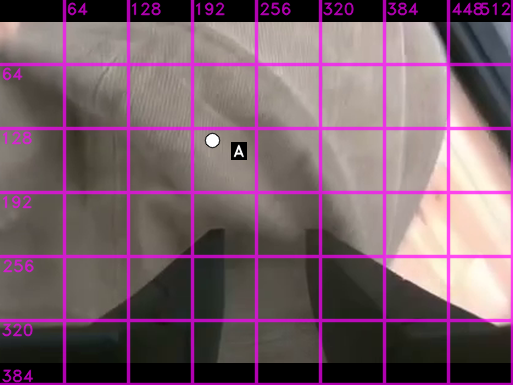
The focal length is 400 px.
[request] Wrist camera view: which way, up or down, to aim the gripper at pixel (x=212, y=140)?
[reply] Up.
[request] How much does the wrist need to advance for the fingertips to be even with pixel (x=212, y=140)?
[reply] 0.8 cm.
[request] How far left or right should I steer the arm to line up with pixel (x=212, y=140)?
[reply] 1.6 cm to the left.
